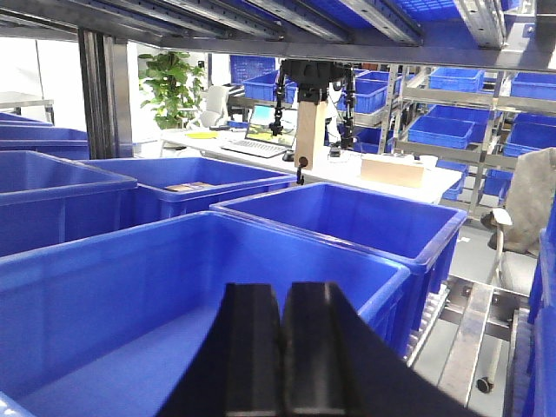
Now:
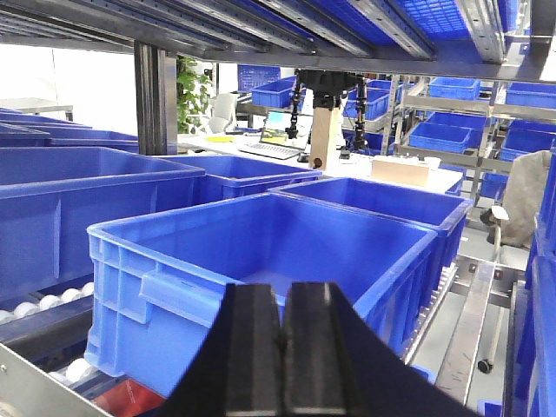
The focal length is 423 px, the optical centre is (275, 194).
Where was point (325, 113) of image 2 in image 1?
[310, 107]
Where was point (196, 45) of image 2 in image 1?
[150, 31]
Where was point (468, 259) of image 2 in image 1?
[462, 280]
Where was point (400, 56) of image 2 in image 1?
[380, 41]
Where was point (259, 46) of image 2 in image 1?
[220, 31]
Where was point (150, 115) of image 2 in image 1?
[99, 111]
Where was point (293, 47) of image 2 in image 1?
[254, 31]
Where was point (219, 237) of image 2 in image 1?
[127, 276]
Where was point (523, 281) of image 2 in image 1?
[526, 310]
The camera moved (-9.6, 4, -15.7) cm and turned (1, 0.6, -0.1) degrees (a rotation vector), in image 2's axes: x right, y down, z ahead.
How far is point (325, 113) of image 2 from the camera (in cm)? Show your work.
Match in image 1: (310, 107)
Lens distortion: small
With the camera's turn undone = (310, 107) rotated by (-1, -0.6, 0.1) degrees = (306, 115)
Shift in x = 306 − 325 = -19 px
Pixels from centre = 306 − 275 = 31 px
Depth = (focal length × move right − pixels from centre × move ahead) ÷ shift = (423 × (-9.6) − 31 × (-15.7)) ÷ (-19) = (-4060.8 − (-486.7)) ÷ (-19) = -3574.1 ÷ (-19) = 188.1 cm
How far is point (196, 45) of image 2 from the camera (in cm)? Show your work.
Match in image 1: (150, 31)
Lens distortion: small
With the camera's turn undone = (150, 31) rotated by (-1, -0.6, 0.1) degrees = (146, 39)
Shift in x = 146 − 196 = -50 px
Pixels from centre = 146 − 275 = -129 px
Depth = (focal length × move right − pixels from centre × move ahead) ÷ shift = (423 × (-9.6) − (-129) × (-15.7)) ÷ (-50) = (-4060.8 − 2025.3) ÷ (-50) = -6086.1 ÷ (-50) = 121.7 cm
